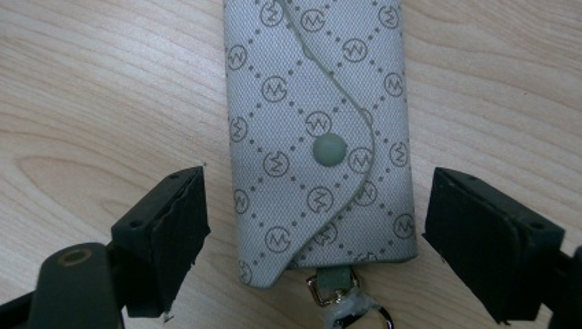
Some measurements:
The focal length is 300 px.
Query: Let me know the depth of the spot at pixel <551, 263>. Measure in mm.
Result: 61
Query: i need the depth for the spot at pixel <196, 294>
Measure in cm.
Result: 12.0
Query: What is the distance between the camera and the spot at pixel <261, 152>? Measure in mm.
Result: 81
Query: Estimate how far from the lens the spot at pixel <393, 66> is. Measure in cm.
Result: 9.2
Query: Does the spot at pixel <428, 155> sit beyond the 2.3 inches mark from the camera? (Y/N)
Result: Y.
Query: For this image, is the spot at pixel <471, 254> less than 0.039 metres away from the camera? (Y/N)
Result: N.
